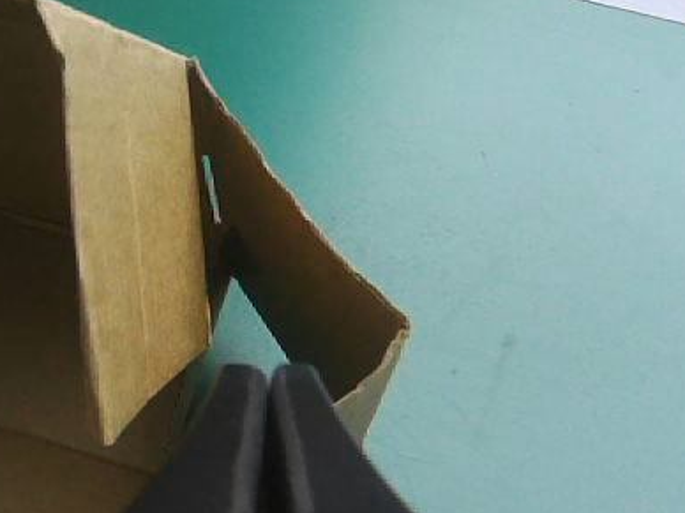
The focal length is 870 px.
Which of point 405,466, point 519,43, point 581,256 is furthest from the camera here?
point 519,43

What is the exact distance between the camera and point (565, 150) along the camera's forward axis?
22.92 inches

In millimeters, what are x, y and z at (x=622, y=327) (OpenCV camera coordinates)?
(148, 37, 490)

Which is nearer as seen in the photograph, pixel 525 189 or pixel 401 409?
pixel 401 409

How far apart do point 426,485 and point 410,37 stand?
1.160 feet

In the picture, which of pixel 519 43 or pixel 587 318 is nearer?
pixel 587 318

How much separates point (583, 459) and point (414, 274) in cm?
12.7

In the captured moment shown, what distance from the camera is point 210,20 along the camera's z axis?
24.70 inches

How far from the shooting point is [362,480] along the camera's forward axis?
9.0 centimetres

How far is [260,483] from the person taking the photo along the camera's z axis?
0.10 meters

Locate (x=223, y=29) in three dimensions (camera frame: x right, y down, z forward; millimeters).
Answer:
(-86, -166, 623)

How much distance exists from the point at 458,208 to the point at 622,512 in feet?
0.63

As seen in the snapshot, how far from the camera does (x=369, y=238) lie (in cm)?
50.7

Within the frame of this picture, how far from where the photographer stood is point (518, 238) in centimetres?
52.3

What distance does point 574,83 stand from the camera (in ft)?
2.07

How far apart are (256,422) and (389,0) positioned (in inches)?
24.24

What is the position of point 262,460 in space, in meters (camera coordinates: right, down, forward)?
(-0.009, 0.023, 0.100)

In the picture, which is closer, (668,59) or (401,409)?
(401,409)

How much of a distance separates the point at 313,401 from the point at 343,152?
1.483ft

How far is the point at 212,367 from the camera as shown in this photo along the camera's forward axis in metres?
0.43

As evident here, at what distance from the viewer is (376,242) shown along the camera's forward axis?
1.660 ft

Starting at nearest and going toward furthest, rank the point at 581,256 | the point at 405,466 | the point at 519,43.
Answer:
the point at 405,466 < the point at 581,256 < the point at 519,43

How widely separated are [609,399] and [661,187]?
17.3cm
